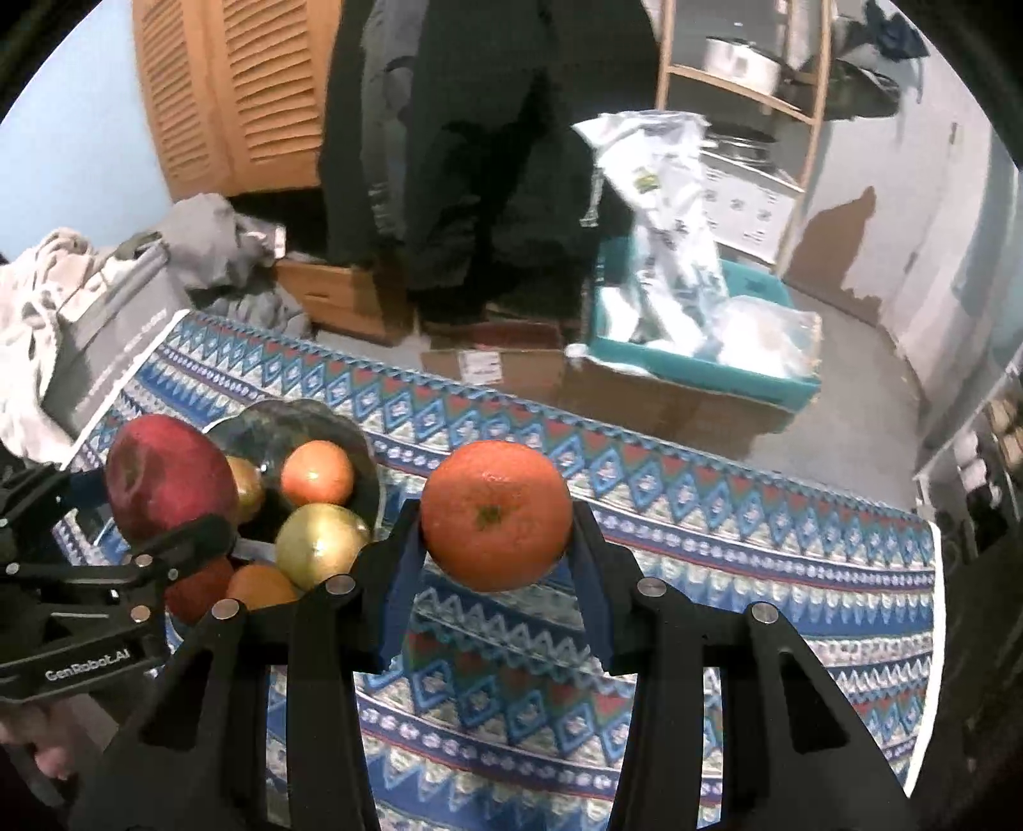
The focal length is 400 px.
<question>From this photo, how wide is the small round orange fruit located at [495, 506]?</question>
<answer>1.5 inches.</answer>
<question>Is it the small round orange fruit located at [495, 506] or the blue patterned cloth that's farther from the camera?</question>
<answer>The blue patterned cloth.</answer>
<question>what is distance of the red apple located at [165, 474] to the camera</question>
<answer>4.7 inches.</answer>
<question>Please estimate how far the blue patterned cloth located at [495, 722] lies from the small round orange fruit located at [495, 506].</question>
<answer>8.8 inches.</answer>
